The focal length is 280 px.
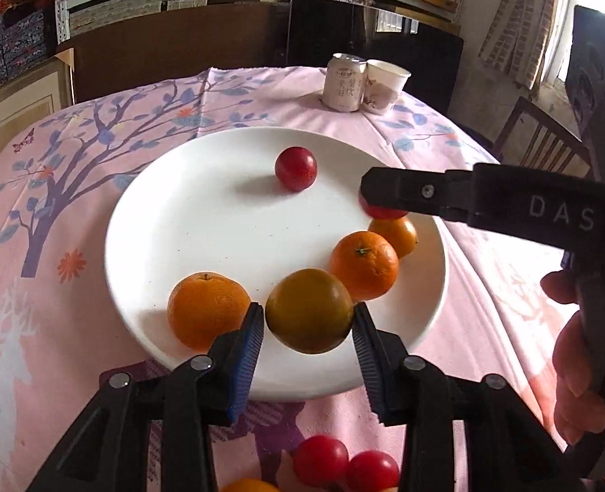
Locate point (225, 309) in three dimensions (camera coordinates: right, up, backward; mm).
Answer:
(-38, -31, -130)

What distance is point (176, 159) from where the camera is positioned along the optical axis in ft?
0.753

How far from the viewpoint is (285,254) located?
21.2 centimetres

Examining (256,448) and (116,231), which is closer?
(256,448)

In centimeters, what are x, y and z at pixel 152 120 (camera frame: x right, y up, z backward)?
(-22.5, 18.6, -34.2)

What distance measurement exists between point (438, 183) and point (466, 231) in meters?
0.196

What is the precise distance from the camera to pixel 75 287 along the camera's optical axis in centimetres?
16.7

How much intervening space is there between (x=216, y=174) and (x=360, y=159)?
0.472 feet

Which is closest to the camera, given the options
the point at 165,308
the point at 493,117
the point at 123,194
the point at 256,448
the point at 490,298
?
the point at 256,448

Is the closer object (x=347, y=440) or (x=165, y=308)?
(x=347, y=440)

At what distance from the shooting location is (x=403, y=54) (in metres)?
1.022

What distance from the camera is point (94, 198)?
0.226 m

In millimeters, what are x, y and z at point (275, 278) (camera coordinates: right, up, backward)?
(-19, -23, -197)

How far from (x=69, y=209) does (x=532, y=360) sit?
18.50 inches

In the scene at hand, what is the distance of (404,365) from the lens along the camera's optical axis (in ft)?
0.240

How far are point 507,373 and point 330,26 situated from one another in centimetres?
119.0

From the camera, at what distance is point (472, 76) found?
1117mm

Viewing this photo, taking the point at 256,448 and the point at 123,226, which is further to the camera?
the point at 123,226

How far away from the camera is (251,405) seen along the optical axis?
0.144 m

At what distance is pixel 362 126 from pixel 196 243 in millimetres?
302

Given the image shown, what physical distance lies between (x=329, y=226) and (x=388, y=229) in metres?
0.054

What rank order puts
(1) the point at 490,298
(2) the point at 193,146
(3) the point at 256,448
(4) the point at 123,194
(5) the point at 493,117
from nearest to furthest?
(3) the point at 256,448 < (4) the point at 123,194 < (1) the point at 490,298 < (2) the point at 193,146 < (5) the point at 493,117

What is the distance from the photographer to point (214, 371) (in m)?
0.075
